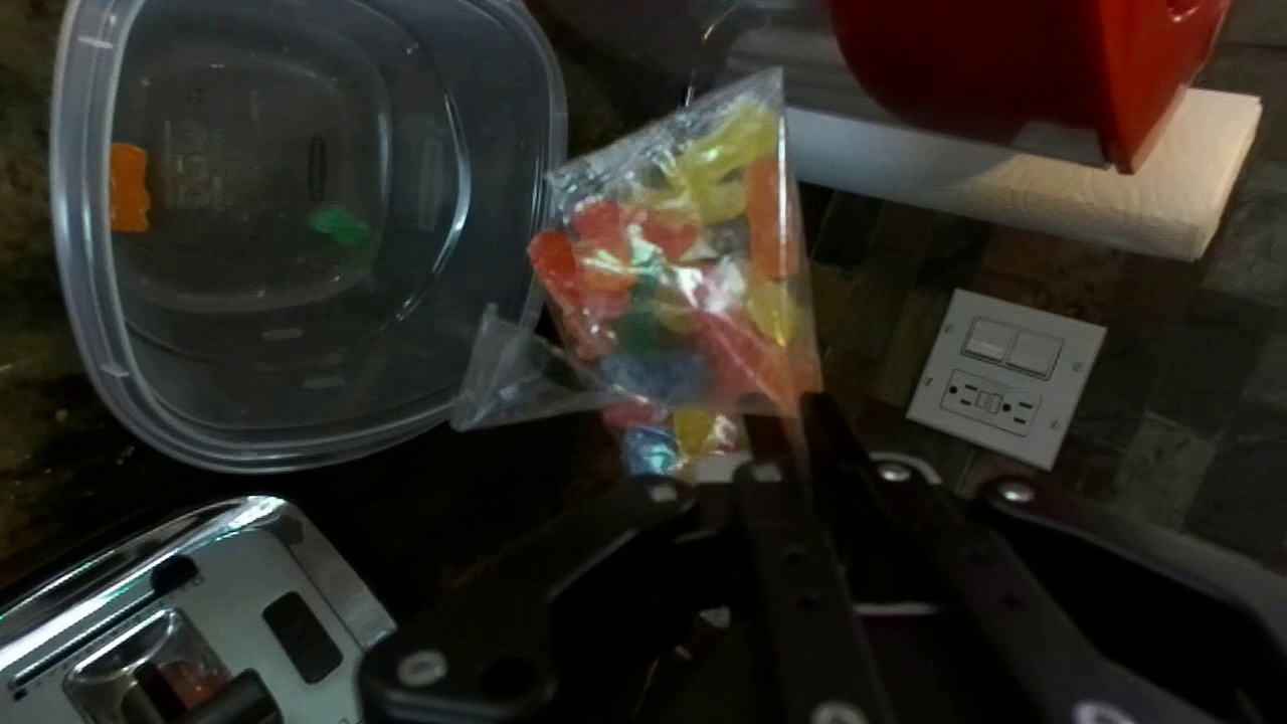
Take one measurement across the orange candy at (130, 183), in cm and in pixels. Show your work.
Actual size ≈ 2.9 cm
Edge pixels: (130, 145), (130, 232)
Apparent size = 232 − 145 = 87 px
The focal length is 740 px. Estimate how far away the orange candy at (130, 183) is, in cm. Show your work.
Distance from the camera = focal length × actual size / apparent size = 740 × 2.9 / 87 = 24.7 cm
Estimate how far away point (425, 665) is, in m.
0.08
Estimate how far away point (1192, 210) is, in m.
0.34
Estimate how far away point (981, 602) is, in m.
0.09
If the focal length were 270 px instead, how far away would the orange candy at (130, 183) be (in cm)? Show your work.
Distance from the camera = focal length × actual size / apparent size = 270 × 2.9 / 87 = 9.0 cm
